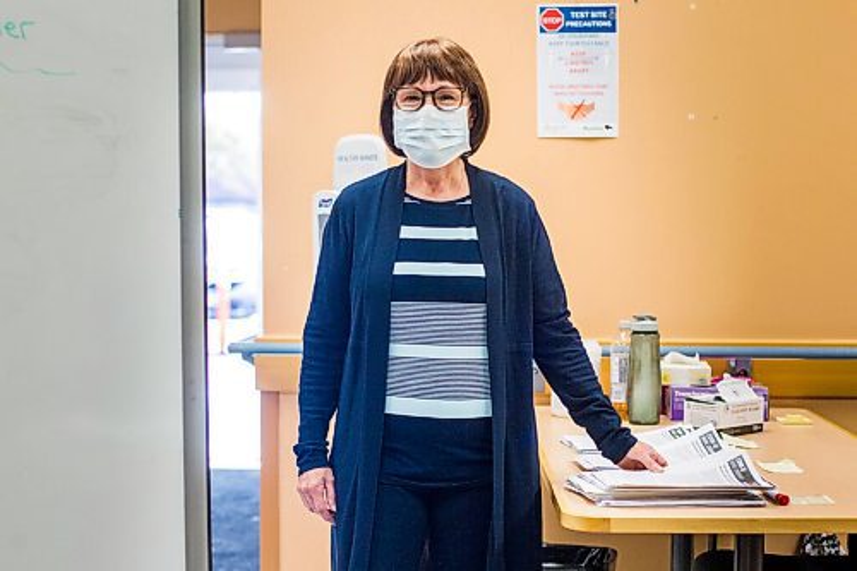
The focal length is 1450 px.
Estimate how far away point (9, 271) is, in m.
1.920
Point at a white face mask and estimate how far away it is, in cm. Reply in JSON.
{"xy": [432, 134], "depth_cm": 273.0}
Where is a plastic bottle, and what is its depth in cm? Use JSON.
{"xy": [643, 371], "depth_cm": 311.4}
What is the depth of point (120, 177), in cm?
208.7
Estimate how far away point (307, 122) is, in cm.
343.9
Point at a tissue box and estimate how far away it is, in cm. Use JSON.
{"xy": [686, 391], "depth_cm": 312.2}
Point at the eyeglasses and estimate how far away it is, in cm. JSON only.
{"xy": [437, 98], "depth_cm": 275.9}
